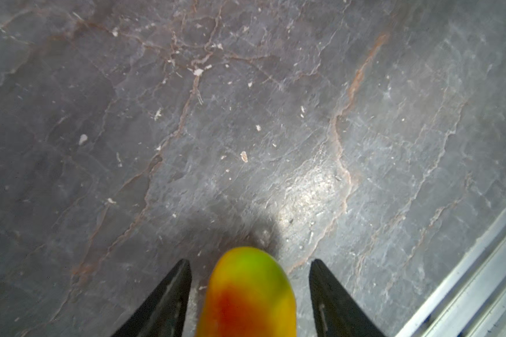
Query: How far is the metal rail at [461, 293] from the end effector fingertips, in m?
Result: 0.179 m
